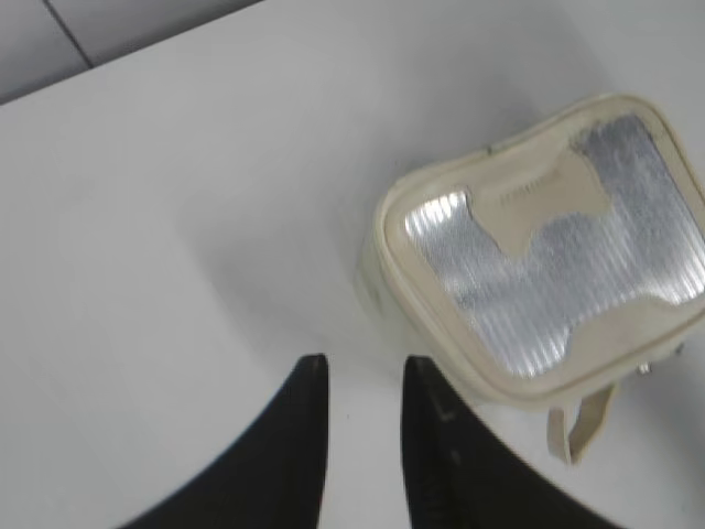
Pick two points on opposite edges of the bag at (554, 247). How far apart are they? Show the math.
Physical size ≈ 14.7 cm
Endpoints: (456, 160), (672, 352)
Apparent size = √((672 − 456)² + (352 − 160)²) = 289 px
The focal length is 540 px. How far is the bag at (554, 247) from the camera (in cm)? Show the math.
Depth = focal length × physical size ÷ apparent size = 540 × 14.7 ÷ 289 = 27.5 cm
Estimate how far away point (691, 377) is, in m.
0.401
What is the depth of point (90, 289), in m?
0.398
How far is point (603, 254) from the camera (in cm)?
28.6
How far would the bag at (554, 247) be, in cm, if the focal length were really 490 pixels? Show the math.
Depth = focal length × physical size ÷ apparent size = 490 × 14.7 ÷ 289 = 24.9 cm
